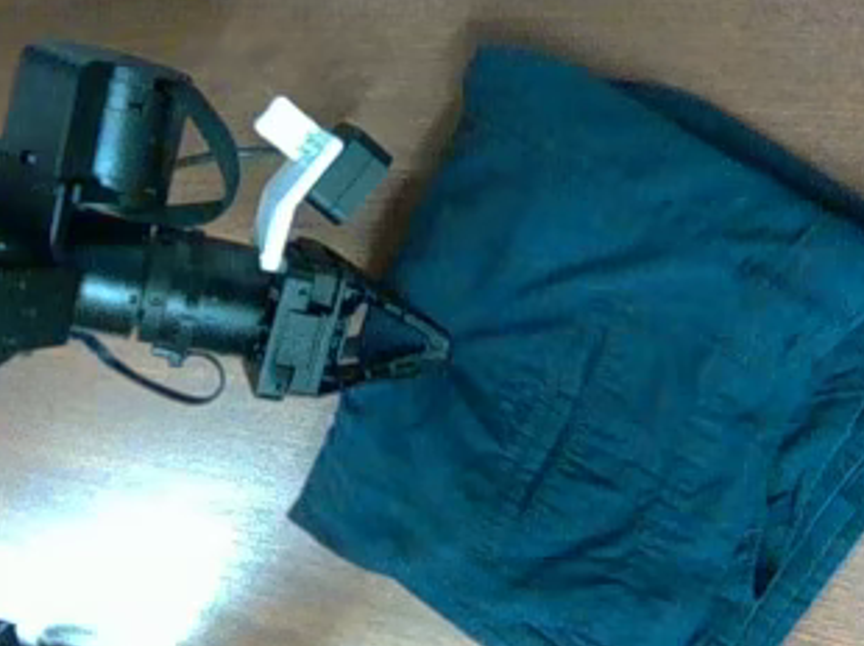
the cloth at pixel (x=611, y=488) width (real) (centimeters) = 27.0
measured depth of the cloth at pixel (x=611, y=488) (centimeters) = 45.0
